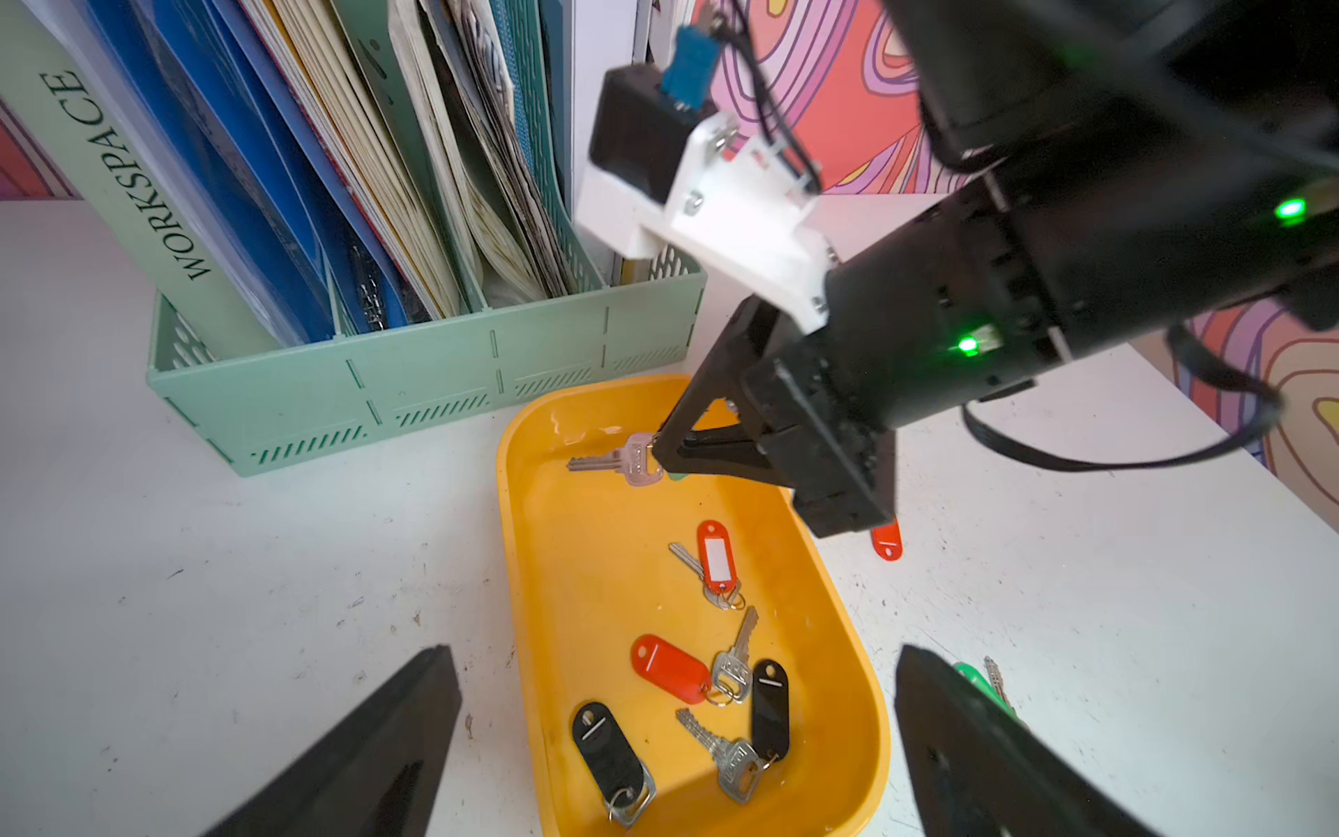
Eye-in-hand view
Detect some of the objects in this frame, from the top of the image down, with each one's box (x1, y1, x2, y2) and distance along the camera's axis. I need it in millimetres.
1. green plastic basket: [147, 0, 705, 476]; 271 mm
2. blue folder: [82, 0, 334, 342]; 273 mm
3. blue folder: [135, 0, 385, 333]; 195 mm
4. yellow tray: [497, 376, 891, 837]; 302 mm
5. red key tag: [697, 520, 738, 596]; 321 mm
6. red key tag: [631, 634, 711, 704]; 276 mm
7. black key tag: [751, 659, 790, 766]; 274 mm
8. black key tag: [572, 702, 656, 828]; 239 mm

